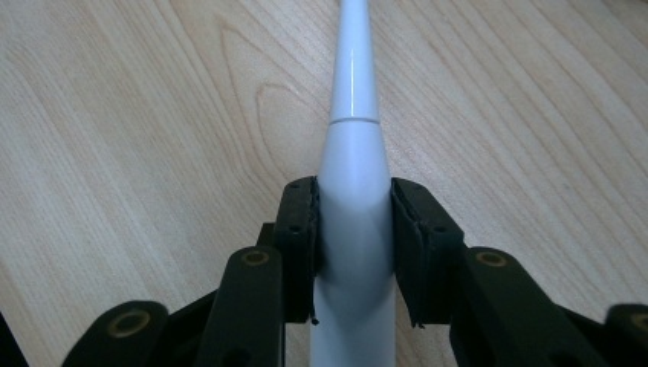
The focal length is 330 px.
How far apart are the spot at pixel (543,219) and the table at (136,115) in real space, point to point? [centimetres] Approx. 14.7 centimeters.
What's the distance from my viewpoint to the white toothbrush at (353,153)? [centimetres] Approx. 8.9 centimeters.
depth from camera for the table at (136,115)
[centimetres] Approx. 12.3 centimeters.
From where the camera is, is the spot at pixel (615,34) the more distant one compared to the spot at pixel (382,294)? Yes.
Quick check: how far is the white toothbrush at (353,153) from the spot at pixel (184,38)? [centimetres] Approx. 8.3 centimeters.
Say the depth of the spot at pixel (77,120). [centimetres] Approx. 12.5 centimeters.
Determine whether the spot at pixel (178,155) is located at a distance greater than 5.8 centimeters from the camera. Yes.
Please report the distance between the lens and the spot at pixel (184,38). [centimetres] Approx. 12.3 centimeters.
